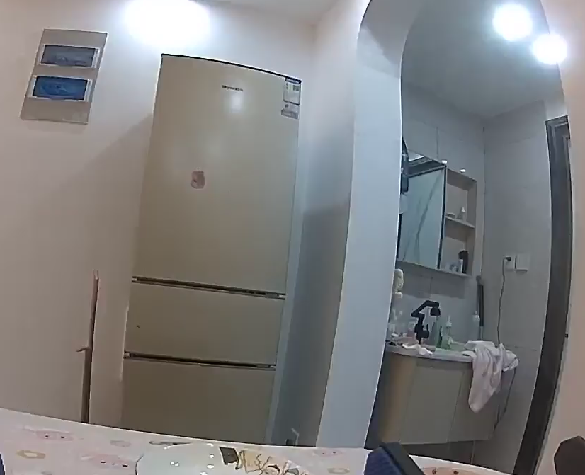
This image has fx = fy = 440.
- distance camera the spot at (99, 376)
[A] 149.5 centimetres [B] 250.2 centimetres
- A
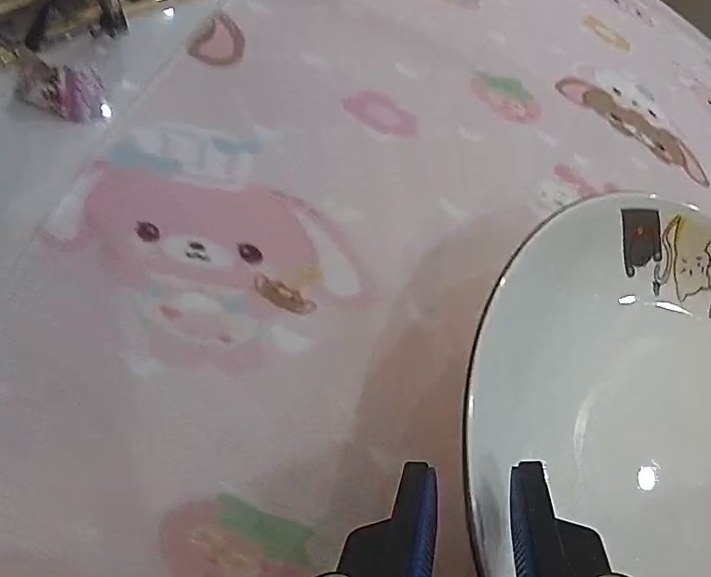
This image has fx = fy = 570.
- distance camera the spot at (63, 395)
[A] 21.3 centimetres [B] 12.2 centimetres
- B
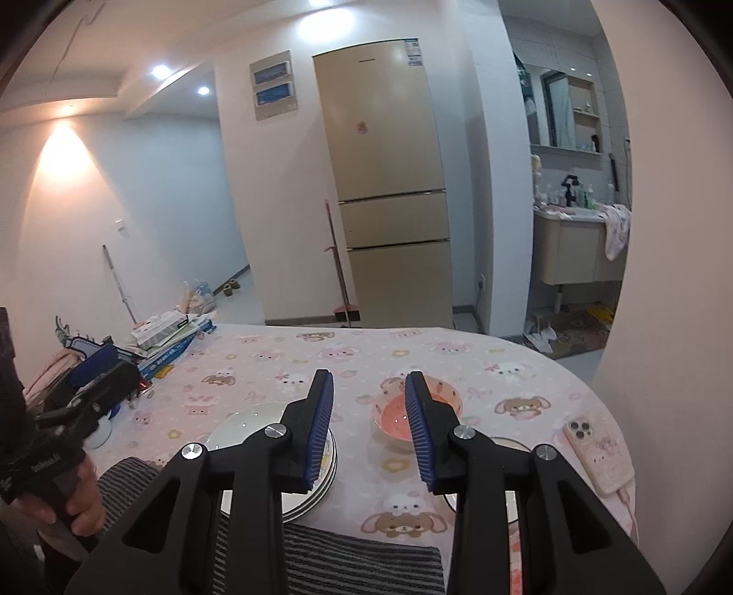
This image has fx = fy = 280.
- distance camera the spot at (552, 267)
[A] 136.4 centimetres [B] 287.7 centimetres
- A
